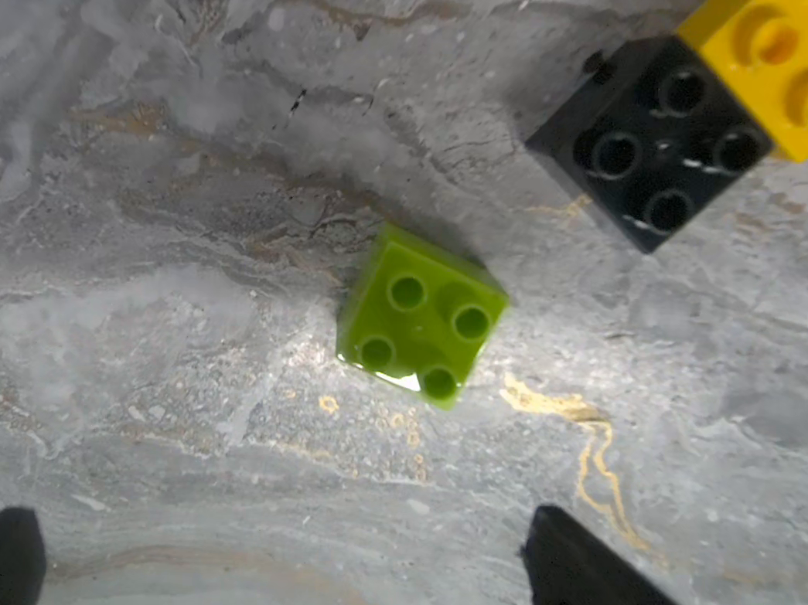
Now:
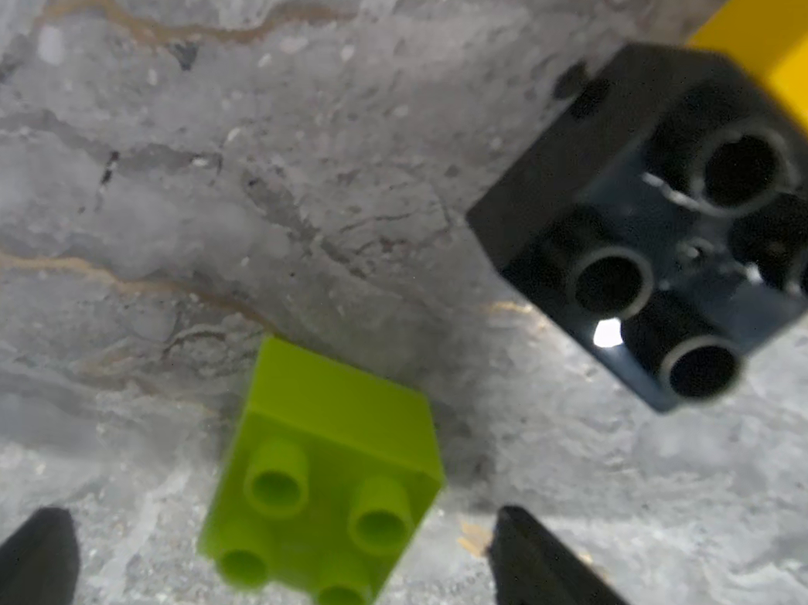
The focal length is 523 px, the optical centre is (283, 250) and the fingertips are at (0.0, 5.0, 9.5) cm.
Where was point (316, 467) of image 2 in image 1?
[433, 279]
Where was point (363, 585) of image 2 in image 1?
[454, 370]
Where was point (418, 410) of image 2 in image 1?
[487, 274]
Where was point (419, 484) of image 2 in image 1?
[493, 301]
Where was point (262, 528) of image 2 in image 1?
[394, 321]
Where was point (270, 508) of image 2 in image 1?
[401, 306]
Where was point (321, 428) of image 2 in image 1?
[434, 261]
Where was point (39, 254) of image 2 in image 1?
[237, 157]
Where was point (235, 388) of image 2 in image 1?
[356, 263]
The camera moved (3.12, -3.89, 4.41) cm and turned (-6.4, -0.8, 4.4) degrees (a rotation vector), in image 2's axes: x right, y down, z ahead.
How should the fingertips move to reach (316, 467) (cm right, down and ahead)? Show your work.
In image 1: (433, 279)
Lens distortion: small
With the camera's turn undone = (433, 279) rotated by (6.4, 0.8, -4.4) degrees = (441, 209)
Parallax in y = 209 - 467 = -258 px
Pixels from centre = 209 - 250 = -41 px
Depth = (focal length · move down - pixels from centre · move ahead) / parallax = (523 · (-3.89) - (-41) · 4.41) / (-258) = (-2034.47 - (-180.81)) / (-258) = -1853.66 / (-258) = 7.2 cm
Right of the camera ≈ 0.4 cm
Down from the camera ≈ 2.8 cm
From the fingertips = (right, down, depth) - fingertips = (0.4, 2.8, 7.2) - (0.0, 5.0, 9.5) = (0.4, -2.2, -2.3) cm
Between the fingers? no
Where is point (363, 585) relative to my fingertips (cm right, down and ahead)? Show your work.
In image 1: (454, 370)
Lens distortion: small
With the camera's turn undone = (454, 370) rotated by (6.4, 0.8, -4.4) degrees = (465, 297)
Parallax in y = 297 - 585 = -288 px
Pixels from centre = 297 - 250 = 47 px
Depth = (focal length · move down - pixels from centre · move ahead) / parallax = (523 · (-3.89) - 47 · 4.41) / (-288) = (-2034.47 - 207.27) / (-288) = -2241.74 / (-288) = 7.8 cm
Right of the camera ≈ 1.2 cm
Down from the camera ≈ 4.7 cm
From the fingertips = (right, down, depth) - fingertips = (1.2, 4.7, 7.8) - (0.0, 5.0, 9.5) = (1.2, -0.3, -1.7) cm
Between the fingers? maybe
